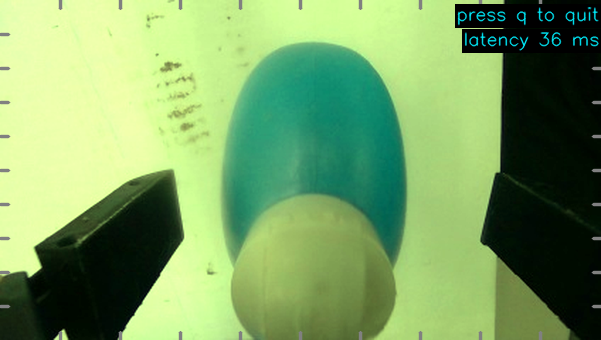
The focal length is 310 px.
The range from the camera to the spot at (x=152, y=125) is 24.2 cm.
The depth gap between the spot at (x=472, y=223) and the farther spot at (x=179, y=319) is 4.4 cm.
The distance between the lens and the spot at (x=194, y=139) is 24.4 cm.
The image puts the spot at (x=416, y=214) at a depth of 25.9 cm.
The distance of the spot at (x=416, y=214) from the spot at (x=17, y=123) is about 33.3 cm.
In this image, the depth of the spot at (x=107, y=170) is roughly 25.5 cm.
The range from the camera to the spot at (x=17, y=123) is 24.5 cm.
